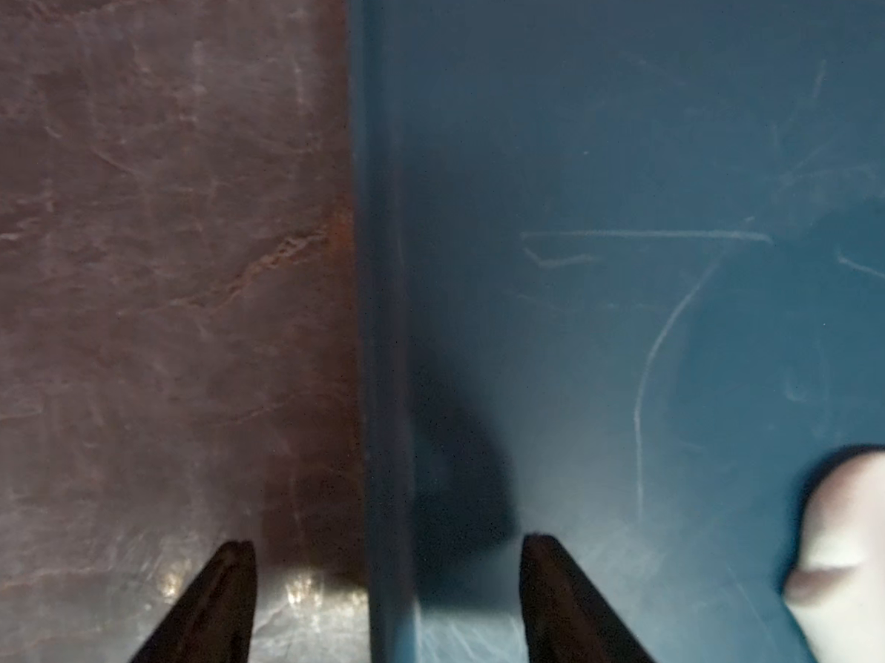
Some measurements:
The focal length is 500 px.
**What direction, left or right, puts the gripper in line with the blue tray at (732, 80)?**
Right

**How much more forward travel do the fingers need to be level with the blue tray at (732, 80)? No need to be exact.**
Approximately 4 centimeters

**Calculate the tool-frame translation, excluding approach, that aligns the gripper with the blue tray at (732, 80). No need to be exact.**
7 centimeters to the right and 8 centimeters up

